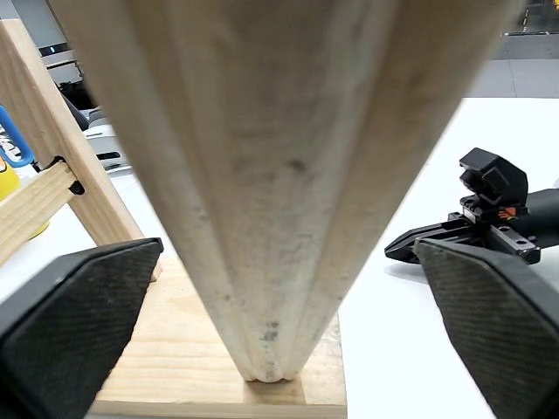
- farther one between the spot at pixel x=104, y=189 and the spot at pixel x=398, y=278: the spot at pixel x=398, y=278
- lens-to-spot at pixel x=213, y=401 distance: 5 inches
- range to the spot at pixel x=32, y=138: 6 inches
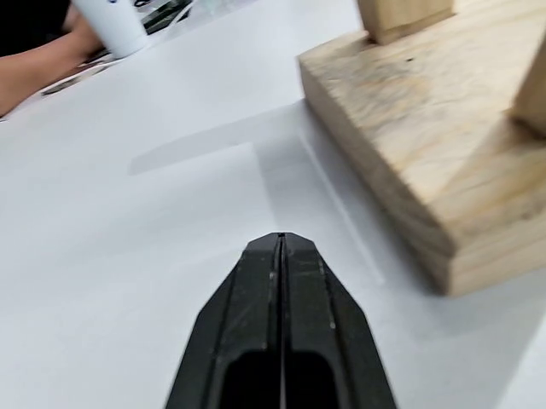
- farther one between the spot at pixel x=409, y=90 and the spot at pixel x=250, y=272: the spot at pixel x=409, y=90
- lens-to-spot at pixel x=426, y=117 distance: 4 inches
- range to the spot at pixel x=231, y=281: 3 inches
